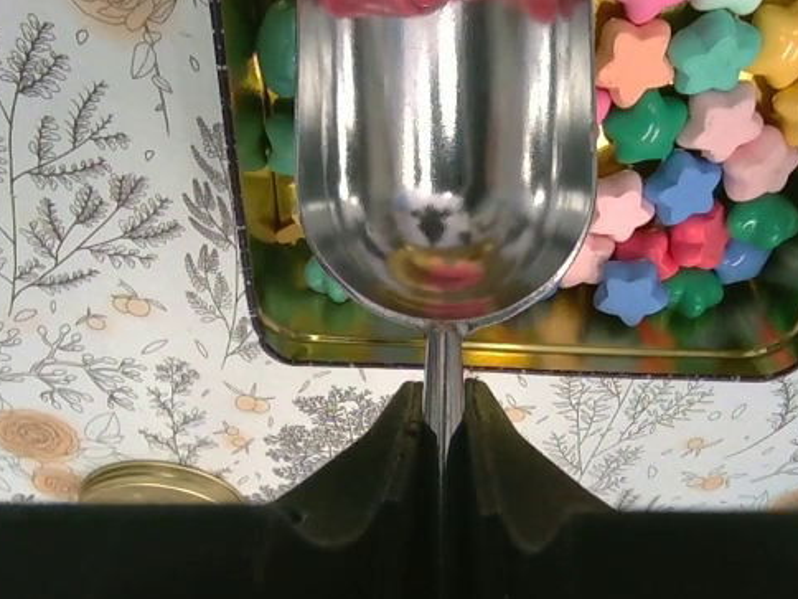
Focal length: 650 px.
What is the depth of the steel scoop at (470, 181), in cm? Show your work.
Real span ≈ 5.9 cm
Opposite edges: (297, 181), (594, 181)
Span in the image = 594 - 297 = 297 px
Distance from the camera = focal length * real span / span in the image = 650 * 5.9 / 297 = 12.9 cm
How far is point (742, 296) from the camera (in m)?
0.229
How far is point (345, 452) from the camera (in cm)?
9.9
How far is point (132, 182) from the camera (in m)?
0.209
